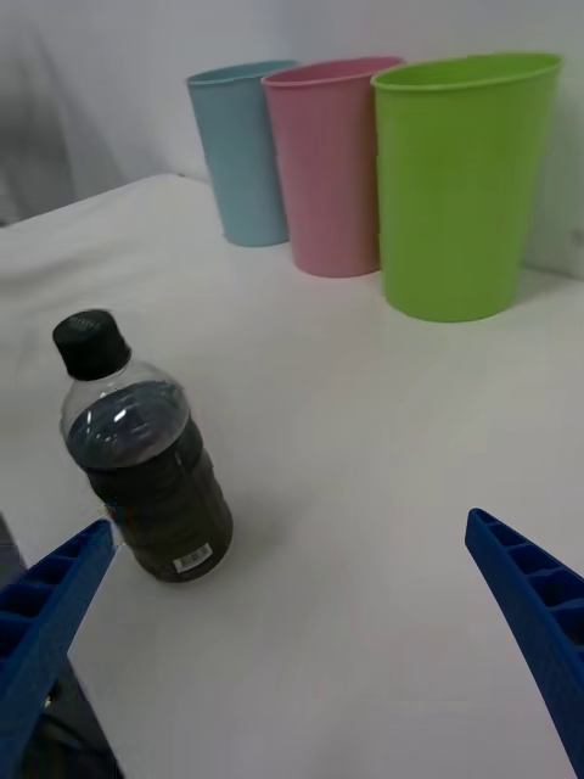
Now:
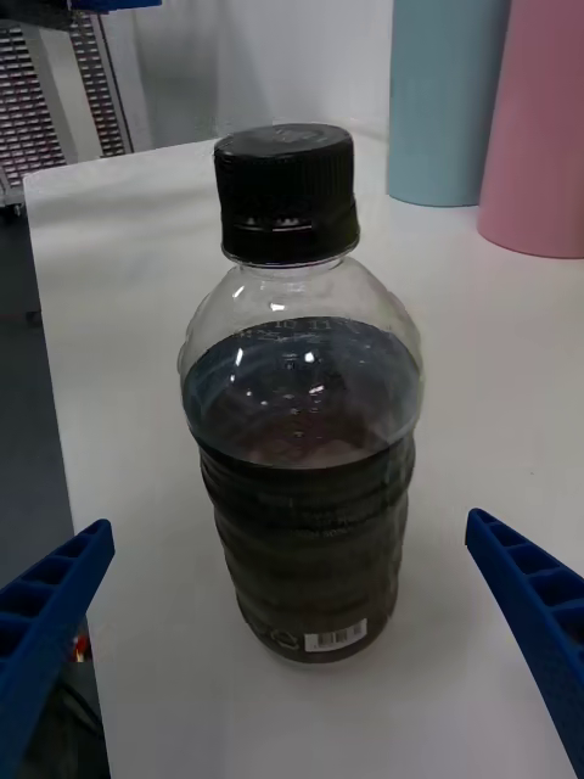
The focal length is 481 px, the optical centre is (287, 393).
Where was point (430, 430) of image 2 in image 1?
[256, 425]
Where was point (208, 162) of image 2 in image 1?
[69, 231]
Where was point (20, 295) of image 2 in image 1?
out of view
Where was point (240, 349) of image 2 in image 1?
[88, 415]
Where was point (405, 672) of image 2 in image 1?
[243, 571]
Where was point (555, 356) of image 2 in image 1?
[340, 353]
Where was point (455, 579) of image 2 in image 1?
[271, 514]
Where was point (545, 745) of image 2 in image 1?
[316, 583]
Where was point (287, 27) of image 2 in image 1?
[116, 95]
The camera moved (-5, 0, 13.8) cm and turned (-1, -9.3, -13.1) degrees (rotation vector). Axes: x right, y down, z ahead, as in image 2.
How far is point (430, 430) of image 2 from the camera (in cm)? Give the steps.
Match in image 1: (256, 425)
Lens distortion: small
Corrected for the turn = (256, 425) rotated by (1, 9.3, 13.1) degrees = (328, 418)
Disparity in x = 328 - 430 = -102 px
Pixels from centre = 328 - 287 = 41 px
Depth = (focal length * move right - pixels from centre * move ahead) / disparity = (481 * (-5) - 41 * 13.8) / (-102) = (-2405 - 565.8) / (-102) = -2970.8 / (-102) = 29.1 cm
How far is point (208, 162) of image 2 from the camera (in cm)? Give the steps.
Match in image 1: (69, 231)
Lens distortion: small
Corrected for the turn = (69, 231) rotated by (1, 9.3, 13.1) degrees = (196, 195)
Disparity in y = 195 - 162 = 33 px
Pixels from centre = 195 - 393 = -198 px
Depth = (focal length * move down - pixels from centre * move ahead) / disparity = (481 * 0 - (-198) * 13.8) / 33 = (0 - (-2732.4)) / 33 = 2732.4 / 33 = 82.8 cm
